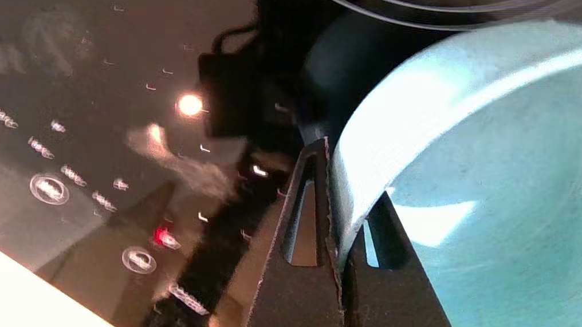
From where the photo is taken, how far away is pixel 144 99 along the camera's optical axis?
0.127 metres

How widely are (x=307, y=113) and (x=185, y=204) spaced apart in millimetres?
61

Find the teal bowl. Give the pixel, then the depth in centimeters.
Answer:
[499,207], 15.4 centimeters

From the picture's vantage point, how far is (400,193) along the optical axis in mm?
152

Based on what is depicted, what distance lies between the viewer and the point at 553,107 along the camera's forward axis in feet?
0.432

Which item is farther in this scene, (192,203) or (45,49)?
(192,203)

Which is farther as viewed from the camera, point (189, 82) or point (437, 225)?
point (437, 225)

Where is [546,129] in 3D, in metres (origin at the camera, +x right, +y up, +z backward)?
(0.095, 0.013, -0.137)

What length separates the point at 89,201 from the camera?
0.473ft

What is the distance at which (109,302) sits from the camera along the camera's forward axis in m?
0.170

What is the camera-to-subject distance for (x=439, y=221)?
15.7 centimetres

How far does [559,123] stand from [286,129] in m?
0.100

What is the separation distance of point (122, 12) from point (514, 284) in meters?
0.173

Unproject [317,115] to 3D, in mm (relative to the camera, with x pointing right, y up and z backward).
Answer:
(9, 17, -134)

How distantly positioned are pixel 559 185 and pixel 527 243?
0.026 meters

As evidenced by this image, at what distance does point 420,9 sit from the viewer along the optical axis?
119 mm

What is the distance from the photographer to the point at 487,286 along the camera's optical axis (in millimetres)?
150

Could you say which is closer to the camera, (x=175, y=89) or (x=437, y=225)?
(x=175, y=89)
